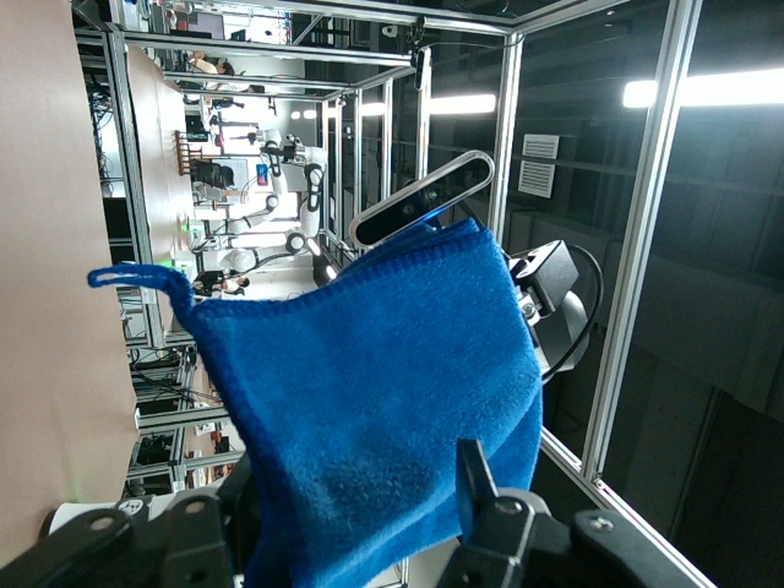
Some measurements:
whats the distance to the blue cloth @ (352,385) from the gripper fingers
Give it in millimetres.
approximately 38 millimetres
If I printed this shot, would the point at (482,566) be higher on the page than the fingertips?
no
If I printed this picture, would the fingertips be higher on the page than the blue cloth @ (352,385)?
no
